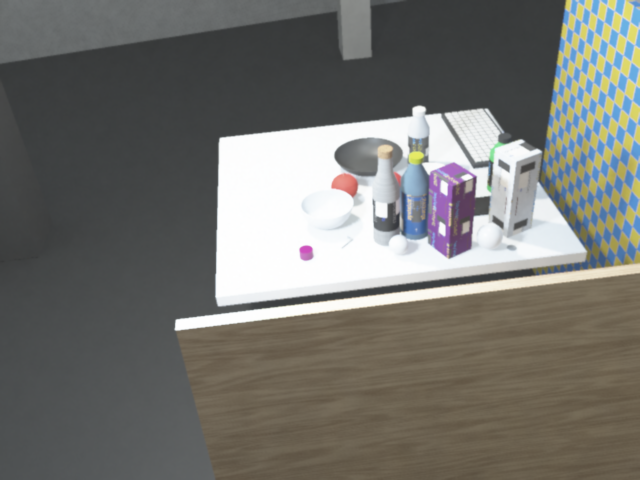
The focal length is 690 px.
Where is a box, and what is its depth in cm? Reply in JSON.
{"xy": [514, 187], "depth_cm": 145.0}
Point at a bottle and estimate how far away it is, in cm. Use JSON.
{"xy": [419, 134], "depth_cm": 171.3}
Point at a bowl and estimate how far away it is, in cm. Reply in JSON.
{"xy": [364, 155], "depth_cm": 185.2}
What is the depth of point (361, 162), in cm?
182.8
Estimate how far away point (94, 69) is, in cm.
416.8
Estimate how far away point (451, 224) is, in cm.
142.6
